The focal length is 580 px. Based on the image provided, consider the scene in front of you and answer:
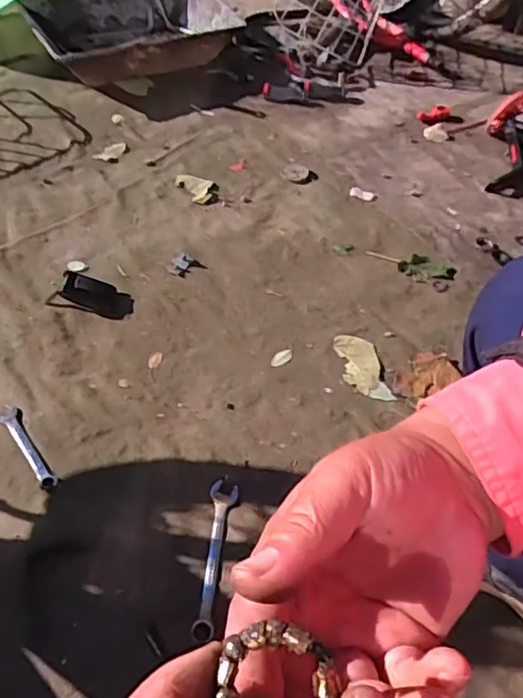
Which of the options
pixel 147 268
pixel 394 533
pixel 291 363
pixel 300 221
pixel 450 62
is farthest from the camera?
pixel 450 62

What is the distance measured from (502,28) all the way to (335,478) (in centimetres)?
171.8

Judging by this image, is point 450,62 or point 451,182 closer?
point 451,182

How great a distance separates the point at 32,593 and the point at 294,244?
70.9 cm

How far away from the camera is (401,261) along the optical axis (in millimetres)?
1045

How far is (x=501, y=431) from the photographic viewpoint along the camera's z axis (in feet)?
0.851

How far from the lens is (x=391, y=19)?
157.4 cm

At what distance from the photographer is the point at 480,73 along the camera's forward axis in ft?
4.954

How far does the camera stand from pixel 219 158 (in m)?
1.223

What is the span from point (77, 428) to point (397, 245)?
657mm

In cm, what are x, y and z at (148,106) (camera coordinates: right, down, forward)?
(-26.0, -55.4, 131.4)

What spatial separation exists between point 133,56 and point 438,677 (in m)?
1.381

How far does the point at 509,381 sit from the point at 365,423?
0.568 meters

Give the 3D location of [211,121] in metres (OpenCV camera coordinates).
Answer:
(-0.113, -0.508, 1.290)

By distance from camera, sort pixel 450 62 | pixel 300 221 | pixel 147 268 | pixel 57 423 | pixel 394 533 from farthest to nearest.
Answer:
pixel 450 62 > pixel 300 221 > pixel 147 268 > pixel 57 423 > pixel 394 533

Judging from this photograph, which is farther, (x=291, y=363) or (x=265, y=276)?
(x=265, y=276)

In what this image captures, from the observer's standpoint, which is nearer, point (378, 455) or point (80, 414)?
point (378, 455)

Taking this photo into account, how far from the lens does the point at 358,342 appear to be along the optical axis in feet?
3.072

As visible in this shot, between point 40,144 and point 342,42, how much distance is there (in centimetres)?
82.2

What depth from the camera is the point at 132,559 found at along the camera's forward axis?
2.239 feet

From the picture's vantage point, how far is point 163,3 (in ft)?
4.977

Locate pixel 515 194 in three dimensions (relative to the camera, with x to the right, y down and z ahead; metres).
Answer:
(0.512, -0.311, 1.180)

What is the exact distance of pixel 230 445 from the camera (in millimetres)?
799
